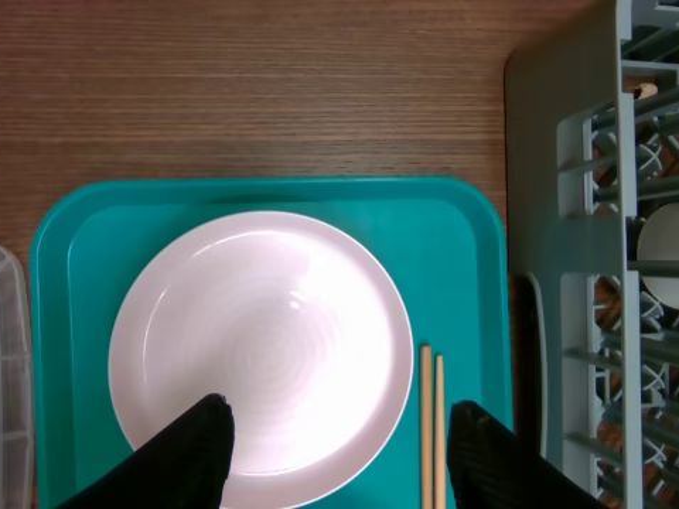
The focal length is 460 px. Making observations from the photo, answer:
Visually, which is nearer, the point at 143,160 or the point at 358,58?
the point at 143,160

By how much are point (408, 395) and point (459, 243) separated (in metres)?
0.11

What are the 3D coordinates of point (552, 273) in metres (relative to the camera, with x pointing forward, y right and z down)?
(0.293, 0.137, 0.012)

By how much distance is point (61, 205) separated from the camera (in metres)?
0.27

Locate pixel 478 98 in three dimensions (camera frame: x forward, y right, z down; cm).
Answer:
(33.5, 10.2, -11.4)

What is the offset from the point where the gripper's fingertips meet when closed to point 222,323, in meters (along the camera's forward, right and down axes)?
(0.198, -0.074, 0.010)

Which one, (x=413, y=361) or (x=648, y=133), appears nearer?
(x=413, y=361)

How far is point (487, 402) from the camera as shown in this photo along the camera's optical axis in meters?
0.33

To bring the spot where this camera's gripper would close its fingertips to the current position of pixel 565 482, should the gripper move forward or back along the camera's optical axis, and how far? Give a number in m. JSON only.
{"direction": "back", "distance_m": 0.035}

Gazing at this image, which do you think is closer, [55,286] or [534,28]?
[55,286]

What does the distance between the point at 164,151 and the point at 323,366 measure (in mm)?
173

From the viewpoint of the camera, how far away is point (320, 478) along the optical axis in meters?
0.29

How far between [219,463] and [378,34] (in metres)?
0.31

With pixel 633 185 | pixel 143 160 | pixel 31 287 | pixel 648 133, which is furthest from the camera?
pixel 648 133

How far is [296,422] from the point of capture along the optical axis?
0.30 m

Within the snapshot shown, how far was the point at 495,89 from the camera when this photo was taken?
337mm

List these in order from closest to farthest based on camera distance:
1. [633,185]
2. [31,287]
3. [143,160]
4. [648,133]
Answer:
[633,185]
[31,287]
[143,160]
[648,133]

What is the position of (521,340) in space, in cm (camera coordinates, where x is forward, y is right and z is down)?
(33.3, 13.2, 6.2)

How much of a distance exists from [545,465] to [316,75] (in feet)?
0.97

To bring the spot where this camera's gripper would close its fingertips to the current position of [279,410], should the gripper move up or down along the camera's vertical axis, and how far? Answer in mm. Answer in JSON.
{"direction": "down", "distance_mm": 68}

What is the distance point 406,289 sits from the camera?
0.32 meters

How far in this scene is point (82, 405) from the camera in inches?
11.14

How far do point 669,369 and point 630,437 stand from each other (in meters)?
0.14

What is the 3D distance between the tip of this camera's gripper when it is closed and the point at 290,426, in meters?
0.22

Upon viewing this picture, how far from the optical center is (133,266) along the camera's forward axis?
0.950 feet

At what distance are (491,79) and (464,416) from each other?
1.016ft

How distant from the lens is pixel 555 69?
11.20 inches
